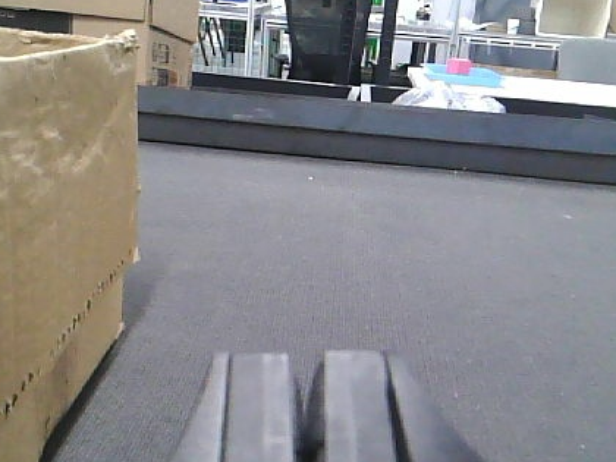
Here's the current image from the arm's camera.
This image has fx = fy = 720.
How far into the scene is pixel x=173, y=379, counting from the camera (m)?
0.435 m

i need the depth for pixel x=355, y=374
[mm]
102 mm

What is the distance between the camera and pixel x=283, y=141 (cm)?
130.8 cm

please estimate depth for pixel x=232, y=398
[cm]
9.7 cm

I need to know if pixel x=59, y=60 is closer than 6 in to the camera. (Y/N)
N

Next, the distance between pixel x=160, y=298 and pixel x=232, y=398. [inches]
18.2 in

